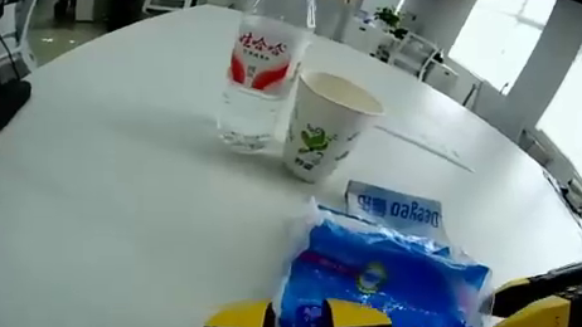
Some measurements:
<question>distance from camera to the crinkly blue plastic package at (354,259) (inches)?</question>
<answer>About 5.3in</answer>
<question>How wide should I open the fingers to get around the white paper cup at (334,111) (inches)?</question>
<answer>About 2.3in</answer>
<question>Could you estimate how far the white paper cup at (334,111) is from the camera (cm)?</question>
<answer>About 18.2cm</answer>
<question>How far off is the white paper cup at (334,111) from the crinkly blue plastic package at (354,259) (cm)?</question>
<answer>About 10.3cm</answer>
